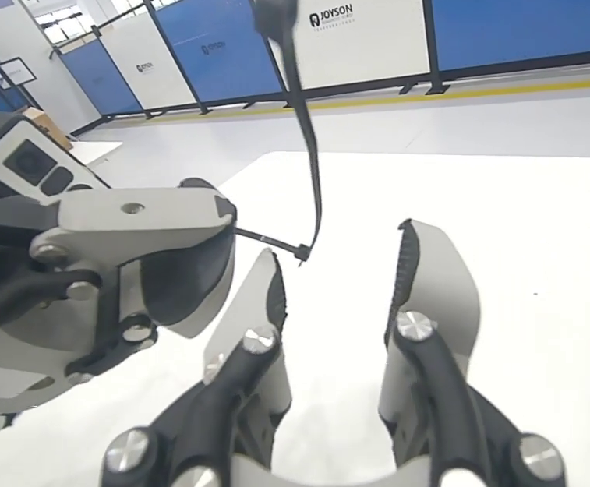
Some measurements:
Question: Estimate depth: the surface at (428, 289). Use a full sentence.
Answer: Along the camera's viewing axis, the surface at (428, 289) is 94 mm out.

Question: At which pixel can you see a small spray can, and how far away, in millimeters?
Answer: I can't find the small spray can in this picture.

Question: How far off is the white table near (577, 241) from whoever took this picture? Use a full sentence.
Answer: From the viewpoint of this photo, the white table near (577, 241) is 272 mm away.

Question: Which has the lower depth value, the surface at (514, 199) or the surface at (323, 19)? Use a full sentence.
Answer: Between the surface at (514, 199) and the surface at (323, 19), the one that comes first in depth is the surface at (514, 199).

